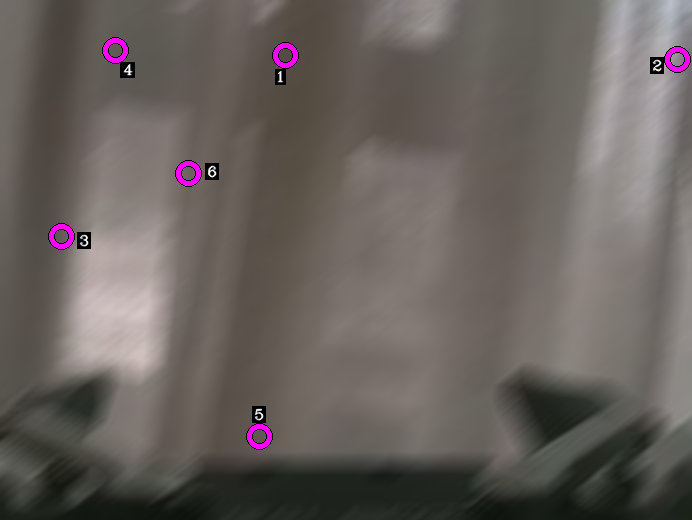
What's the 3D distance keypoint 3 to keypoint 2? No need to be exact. ~63 cm.
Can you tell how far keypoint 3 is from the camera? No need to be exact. ~80 cm.
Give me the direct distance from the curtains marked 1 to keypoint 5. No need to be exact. ~36 cm.
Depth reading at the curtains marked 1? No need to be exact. ~79 cm.
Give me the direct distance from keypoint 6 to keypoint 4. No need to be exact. ~14 cm.
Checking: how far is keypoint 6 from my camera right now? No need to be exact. ~82 cm.
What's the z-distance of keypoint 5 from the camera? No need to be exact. ~81 cm.
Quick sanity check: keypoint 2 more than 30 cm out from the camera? Yep.
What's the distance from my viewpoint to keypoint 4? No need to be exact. ~81 cm.
